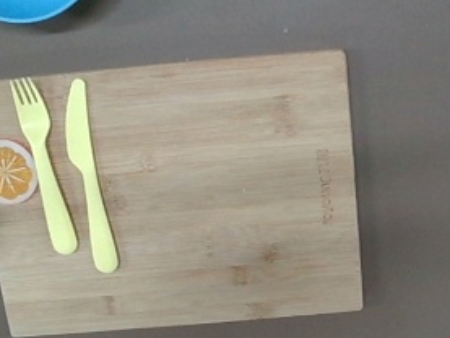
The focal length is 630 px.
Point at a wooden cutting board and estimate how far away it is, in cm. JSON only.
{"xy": [223, 155], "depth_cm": 54.9}
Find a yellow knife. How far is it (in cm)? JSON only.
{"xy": [80, 138], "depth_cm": 54.4}
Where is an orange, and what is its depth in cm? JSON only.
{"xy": [4, 166], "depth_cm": 54.9}
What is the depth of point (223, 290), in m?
0.578
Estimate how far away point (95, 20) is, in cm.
53.9
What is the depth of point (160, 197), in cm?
55.7
